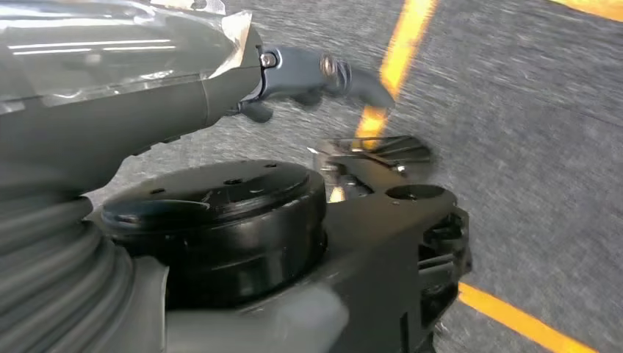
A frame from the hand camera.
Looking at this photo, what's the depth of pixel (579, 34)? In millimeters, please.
473 mm.

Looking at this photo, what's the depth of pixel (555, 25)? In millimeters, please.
481 mm.

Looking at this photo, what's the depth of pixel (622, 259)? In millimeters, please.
517 mm.

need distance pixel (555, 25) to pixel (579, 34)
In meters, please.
0.035 m.

